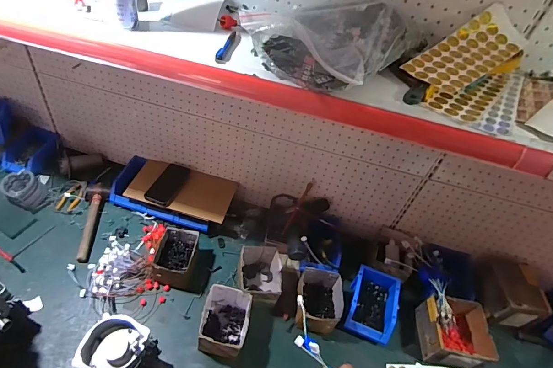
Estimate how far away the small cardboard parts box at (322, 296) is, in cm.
96.3
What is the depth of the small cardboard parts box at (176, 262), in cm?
100.0
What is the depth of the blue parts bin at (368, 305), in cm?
96.6
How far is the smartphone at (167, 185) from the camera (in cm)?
113.3
